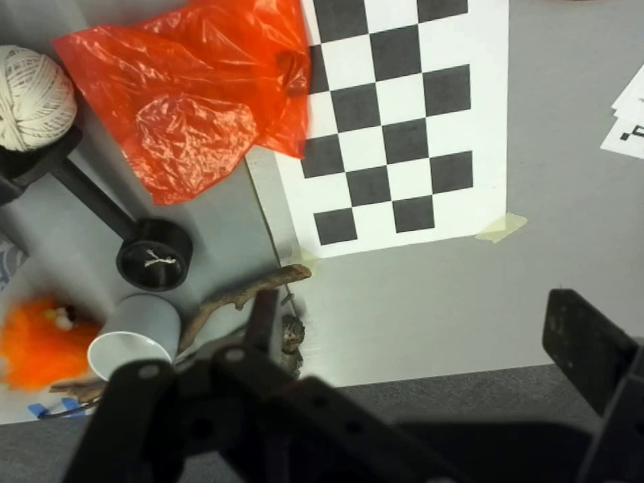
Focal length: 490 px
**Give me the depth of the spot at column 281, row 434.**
The spot at column 281, row 434 sits about 9.3 cm away.

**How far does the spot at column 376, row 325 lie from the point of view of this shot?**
It's about 59.0 cm away.

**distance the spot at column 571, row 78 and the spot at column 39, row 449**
Roughly 220.2 cm in a straight line.

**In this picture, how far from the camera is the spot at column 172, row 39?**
Close to 38.5 cm.

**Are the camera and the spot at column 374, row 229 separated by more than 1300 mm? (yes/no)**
no

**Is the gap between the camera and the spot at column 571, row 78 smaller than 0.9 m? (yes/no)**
yes

